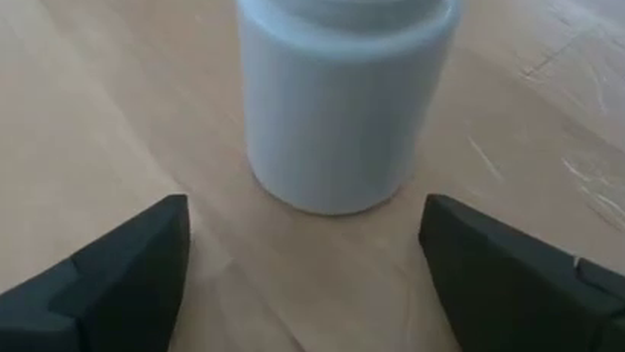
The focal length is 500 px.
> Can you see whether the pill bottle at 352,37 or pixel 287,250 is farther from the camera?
pixel 287,250
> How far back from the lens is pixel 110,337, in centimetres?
6.3 centimetres
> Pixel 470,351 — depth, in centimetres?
9.6 centimetres
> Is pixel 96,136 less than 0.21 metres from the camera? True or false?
true
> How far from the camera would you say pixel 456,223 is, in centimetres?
9.7 centimetres
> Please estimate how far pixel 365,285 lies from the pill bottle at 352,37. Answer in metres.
0.059 metres
